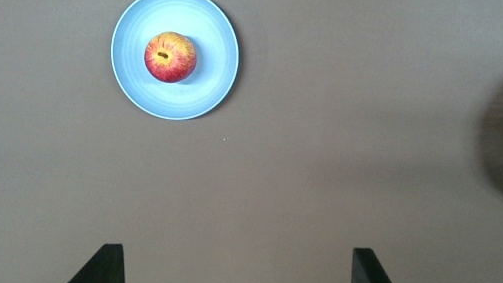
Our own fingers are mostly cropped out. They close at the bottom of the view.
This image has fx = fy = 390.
jaw tips to the apple @ [170, 53] forward along the tool axis	15.8 inches
tool-frame up/down offset to the apple @ [170, 53]	up: 5.0 inches
side shift to align with the apple @ [170, 53]	left: 4.8 inches
